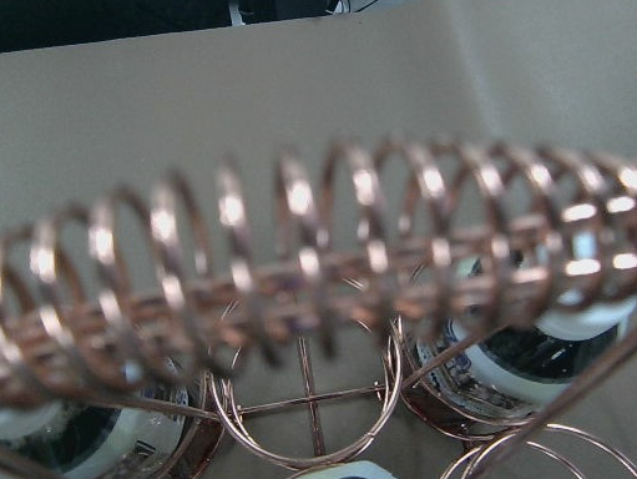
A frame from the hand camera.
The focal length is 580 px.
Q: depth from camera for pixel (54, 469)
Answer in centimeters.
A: Maybe 17.7 cm.
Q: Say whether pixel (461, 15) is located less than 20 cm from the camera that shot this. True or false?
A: False.
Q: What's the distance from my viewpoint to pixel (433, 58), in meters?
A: Its depth is about 0.469 m.
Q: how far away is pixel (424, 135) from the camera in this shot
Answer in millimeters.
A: I'd say 437 mm.
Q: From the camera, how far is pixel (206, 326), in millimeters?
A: Around 105 mm.
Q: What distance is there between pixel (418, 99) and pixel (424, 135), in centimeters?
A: Just about 3.4 cm.
